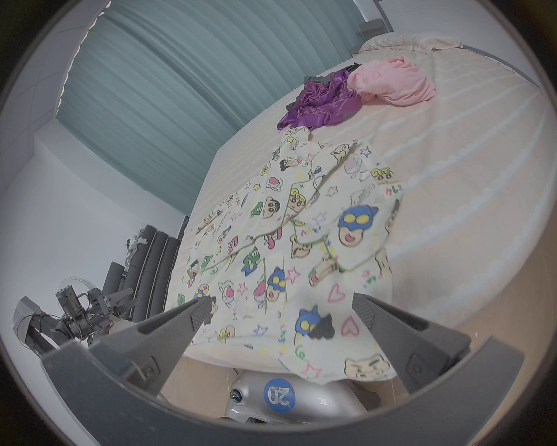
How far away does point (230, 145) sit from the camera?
1.02 meters

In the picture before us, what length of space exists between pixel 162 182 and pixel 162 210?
409 millimetres

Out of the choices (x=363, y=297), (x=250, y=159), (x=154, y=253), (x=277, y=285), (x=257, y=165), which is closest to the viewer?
(x=363, y=297)

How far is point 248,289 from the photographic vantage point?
24.4 cm

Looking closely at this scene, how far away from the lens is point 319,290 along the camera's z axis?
0.17m

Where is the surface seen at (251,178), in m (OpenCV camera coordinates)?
(-0.088, -0.146, 0.473)

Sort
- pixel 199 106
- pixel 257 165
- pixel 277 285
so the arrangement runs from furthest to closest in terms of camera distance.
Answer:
pixel 199 106 → pixel 257 165 → pixel 277 285

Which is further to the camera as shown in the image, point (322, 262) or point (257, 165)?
point (257, 165)

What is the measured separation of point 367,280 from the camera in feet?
0.48

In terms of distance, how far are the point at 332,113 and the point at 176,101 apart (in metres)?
1.62

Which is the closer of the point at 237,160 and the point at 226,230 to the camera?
the point at 226,230

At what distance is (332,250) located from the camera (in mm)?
169

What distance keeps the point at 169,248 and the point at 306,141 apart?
2.13 m

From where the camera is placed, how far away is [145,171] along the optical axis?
1.52 metres

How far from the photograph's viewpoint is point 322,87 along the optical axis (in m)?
0.38

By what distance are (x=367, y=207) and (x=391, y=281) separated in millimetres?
87

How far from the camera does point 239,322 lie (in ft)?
0.72

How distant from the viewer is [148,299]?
4.043 feet

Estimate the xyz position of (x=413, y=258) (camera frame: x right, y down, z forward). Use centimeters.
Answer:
(15.1, 3.9, 13.0)

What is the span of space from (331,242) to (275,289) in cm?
10.9

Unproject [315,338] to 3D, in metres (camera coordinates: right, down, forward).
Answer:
(0.042, 0.132, 0.143)

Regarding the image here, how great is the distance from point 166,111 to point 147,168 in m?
0.82
